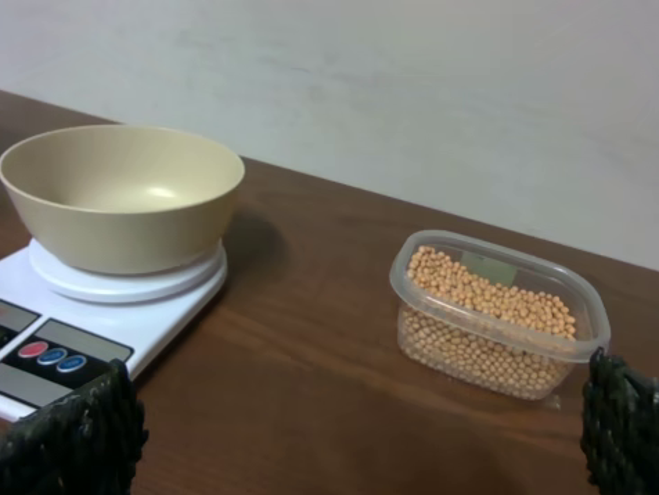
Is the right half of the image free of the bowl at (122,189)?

yes

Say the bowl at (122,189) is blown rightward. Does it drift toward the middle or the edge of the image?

the middle

